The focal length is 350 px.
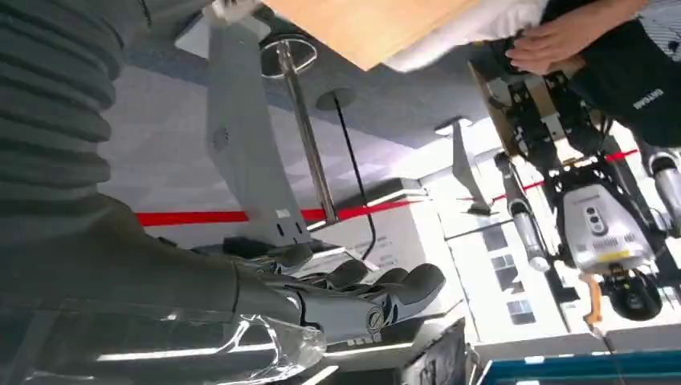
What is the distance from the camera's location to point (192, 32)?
1.39 m

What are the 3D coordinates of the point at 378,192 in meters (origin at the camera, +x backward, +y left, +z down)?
(-5.579, -0.601, -0.043)

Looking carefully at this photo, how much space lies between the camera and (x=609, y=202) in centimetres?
151.2

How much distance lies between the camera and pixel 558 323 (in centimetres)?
514.9

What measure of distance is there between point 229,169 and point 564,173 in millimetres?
1613

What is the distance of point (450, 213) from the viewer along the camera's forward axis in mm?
6071

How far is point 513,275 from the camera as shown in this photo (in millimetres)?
5512

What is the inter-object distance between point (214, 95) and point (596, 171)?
1.80m

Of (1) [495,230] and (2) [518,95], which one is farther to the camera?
(1) [495,230]

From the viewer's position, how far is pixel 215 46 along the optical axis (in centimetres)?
134.5

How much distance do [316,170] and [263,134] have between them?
1.141 feet

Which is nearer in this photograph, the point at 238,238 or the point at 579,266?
the point at 238,238

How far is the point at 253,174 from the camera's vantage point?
50.00 inches

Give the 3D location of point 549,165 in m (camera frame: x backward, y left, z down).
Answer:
(-1.686, -1.019, -0.143)

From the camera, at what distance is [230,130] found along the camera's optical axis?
130.2 cm

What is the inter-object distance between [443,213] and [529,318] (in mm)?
2088

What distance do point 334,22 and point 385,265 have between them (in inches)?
210.84

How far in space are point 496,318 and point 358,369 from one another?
242.0 centimetres

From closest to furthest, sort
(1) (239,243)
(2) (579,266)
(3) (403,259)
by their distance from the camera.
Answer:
(1) (239,243) → (2) (579,266) → (3) (403,259)

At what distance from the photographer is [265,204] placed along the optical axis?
1264mm

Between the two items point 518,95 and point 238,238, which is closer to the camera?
point 238,238

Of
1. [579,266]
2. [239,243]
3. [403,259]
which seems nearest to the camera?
[239,243]

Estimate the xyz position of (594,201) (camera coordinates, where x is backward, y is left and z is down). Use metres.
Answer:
(-1.535, -1.131, 0.031)
